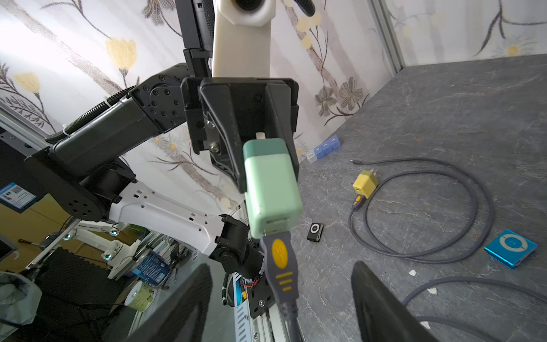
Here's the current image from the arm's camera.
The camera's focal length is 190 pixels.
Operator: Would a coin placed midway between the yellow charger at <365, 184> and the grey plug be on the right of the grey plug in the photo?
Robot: yes
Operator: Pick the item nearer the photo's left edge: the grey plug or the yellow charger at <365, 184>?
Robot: the grey plug
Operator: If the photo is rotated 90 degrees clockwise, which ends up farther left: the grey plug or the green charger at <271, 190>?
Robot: the grey plug
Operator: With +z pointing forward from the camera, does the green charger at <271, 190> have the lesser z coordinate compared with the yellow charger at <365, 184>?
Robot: yes
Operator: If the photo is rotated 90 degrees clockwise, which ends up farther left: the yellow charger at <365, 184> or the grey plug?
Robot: the grey plug
